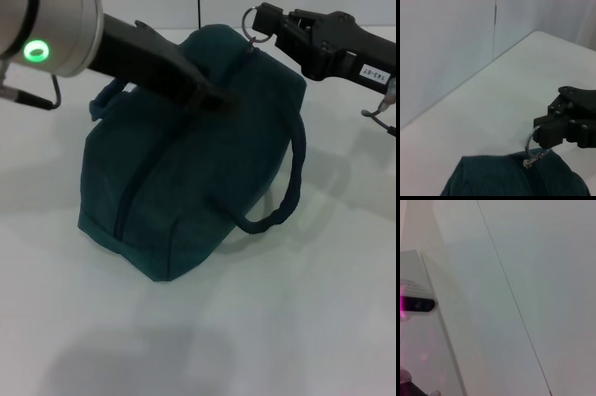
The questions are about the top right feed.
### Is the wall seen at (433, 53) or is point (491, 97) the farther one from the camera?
It's point (491, 97).

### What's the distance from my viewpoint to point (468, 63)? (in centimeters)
Depth: 54.6 centimeters.

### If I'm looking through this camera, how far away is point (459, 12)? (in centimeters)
Roughly 44.3 centimeters.

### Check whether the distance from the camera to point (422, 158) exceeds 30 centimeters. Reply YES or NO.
YES.

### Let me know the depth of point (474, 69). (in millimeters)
About 579 millimeters.

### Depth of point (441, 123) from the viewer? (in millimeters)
Its depth is about 475 millimeters.

